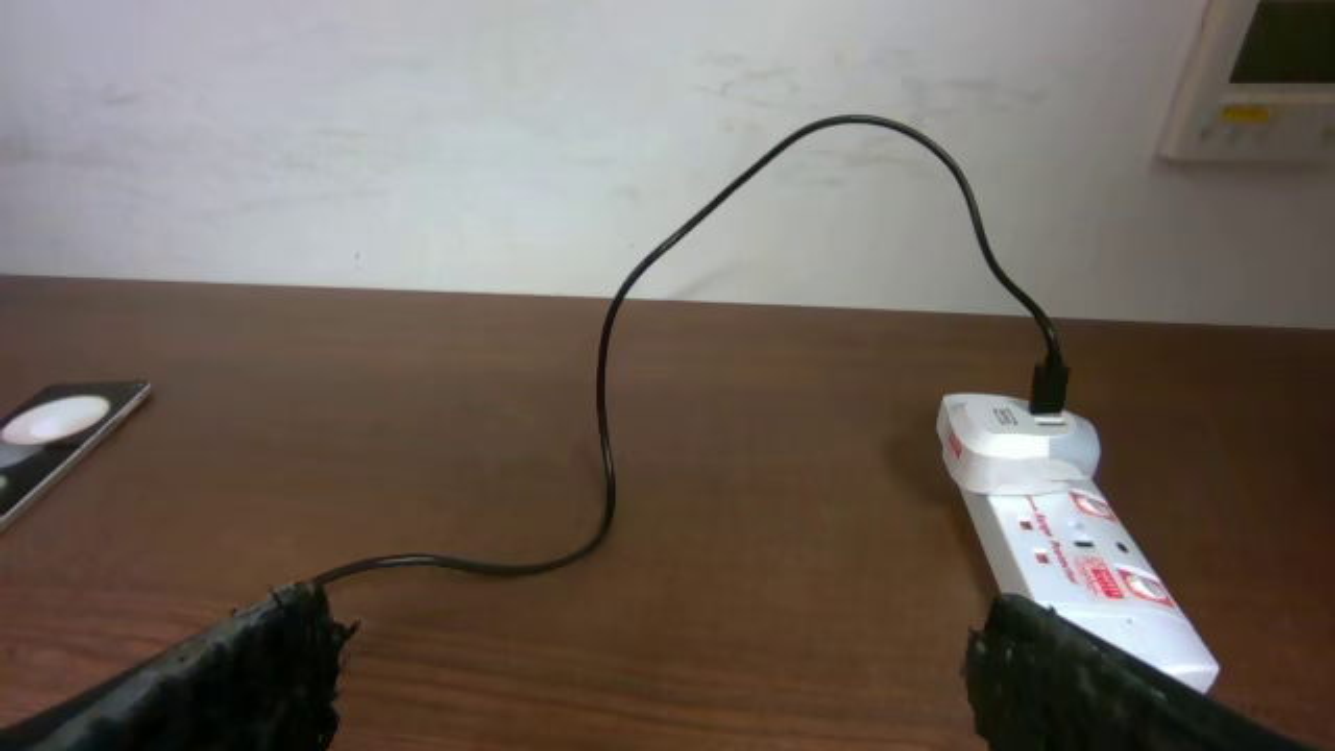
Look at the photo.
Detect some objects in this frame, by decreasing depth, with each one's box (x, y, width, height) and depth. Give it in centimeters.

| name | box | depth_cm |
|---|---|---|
| white wall-mounted device | [1160, 0, 175, 161] | 47.5 |
| black smartphone | [0, 382, 150, 148] | 42.2 |
| black usb cable | [313, 115, 755, 471] | 37.9 |
| white power strip | [937, 394, 281, 299] | 30.9 |

